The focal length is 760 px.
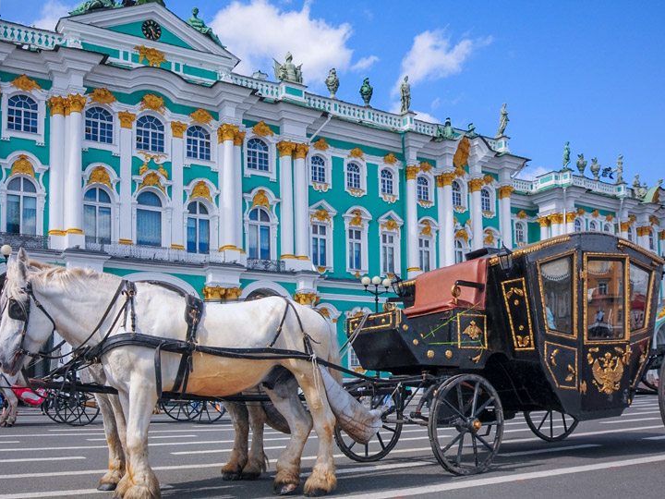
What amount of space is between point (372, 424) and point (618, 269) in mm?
4383

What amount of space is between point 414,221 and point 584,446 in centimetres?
2682

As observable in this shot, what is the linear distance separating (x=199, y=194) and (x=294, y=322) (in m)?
23.8

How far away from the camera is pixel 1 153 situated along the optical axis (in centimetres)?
2672

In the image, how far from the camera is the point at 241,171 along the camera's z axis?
1258 inches

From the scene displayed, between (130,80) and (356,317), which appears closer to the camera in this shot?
(356,317)

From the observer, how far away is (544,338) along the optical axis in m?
9.30

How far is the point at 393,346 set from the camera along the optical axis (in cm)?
909

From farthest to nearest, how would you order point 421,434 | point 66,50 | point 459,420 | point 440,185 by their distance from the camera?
1. point 440,185
2. point 66,50
3. point 421,434
4. point 459,420

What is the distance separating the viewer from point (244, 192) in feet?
105

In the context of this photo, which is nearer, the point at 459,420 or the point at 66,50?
the point at 459,420

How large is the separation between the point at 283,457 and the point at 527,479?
101 inches

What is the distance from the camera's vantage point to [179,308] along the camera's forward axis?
7.06 m

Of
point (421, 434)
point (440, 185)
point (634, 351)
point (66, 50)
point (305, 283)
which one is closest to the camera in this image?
point (634, 351)

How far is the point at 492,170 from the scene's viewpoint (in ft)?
136

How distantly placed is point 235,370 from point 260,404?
1.16 metres

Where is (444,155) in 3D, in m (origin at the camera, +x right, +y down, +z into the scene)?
(5.63, -4.72, 38.76)

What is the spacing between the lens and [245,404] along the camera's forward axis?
8152 millimetres

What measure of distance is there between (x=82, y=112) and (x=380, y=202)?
15.0 metres

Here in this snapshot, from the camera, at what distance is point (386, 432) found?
44.4 feet

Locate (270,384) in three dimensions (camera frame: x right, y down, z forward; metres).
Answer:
(-0.63, 1.36, 7.67)

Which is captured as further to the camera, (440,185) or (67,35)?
(440,185)

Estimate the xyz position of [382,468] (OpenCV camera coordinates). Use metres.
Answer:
(0.57, 2.50, 8.74)
